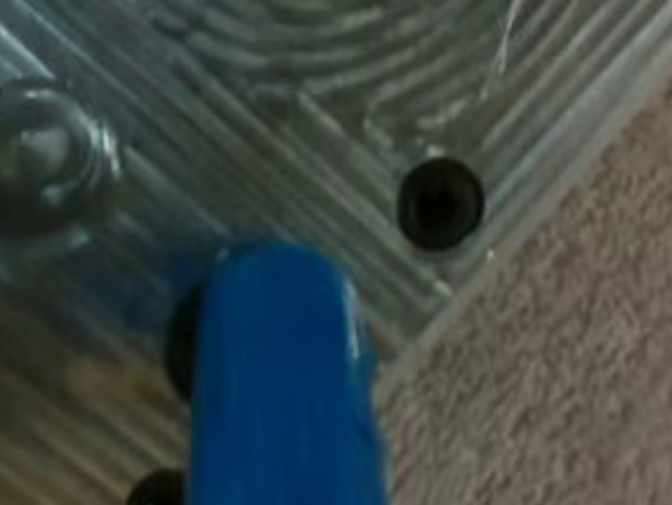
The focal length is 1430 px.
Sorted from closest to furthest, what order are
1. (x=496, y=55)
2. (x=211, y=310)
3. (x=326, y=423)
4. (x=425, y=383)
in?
(x=326, y=423) → (x=211, y=310) → (x=496, y=55) → (x=425, y=383)

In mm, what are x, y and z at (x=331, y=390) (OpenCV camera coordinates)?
(0, 11, 118)

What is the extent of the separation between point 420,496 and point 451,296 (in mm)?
76

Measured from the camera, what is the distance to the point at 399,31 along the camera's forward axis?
15.7 centimetres

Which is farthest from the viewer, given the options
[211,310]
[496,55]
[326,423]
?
[496,55]

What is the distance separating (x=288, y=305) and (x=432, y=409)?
103mm

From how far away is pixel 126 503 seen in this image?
158mm

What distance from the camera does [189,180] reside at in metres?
0.15

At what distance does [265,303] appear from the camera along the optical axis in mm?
132

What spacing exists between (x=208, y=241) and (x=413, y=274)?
2.4 cm

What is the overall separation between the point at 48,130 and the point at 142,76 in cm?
1.1

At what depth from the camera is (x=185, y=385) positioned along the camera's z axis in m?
0.16

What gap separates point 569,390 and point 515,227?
77 millimetres

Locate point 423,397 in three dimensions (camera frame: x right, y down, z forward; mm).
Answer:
(14, 23, 230)

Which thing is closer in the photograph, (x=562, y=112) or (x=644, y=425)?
(x=562, y=112)

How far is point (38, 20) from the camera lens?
0.474ft

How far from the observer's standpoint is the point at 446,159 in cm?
16.1

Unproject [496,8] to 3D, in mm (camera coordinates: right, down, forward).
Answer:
(17, -27, 160)

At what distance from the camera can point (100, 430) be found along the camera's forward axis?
155 millimetres

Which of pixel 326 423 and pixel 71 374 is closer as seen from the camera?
pixel 326 423

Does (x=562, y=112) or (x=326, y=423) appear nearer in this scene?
(x=326, y=423)

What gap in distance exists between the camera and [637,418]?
242 millimetres
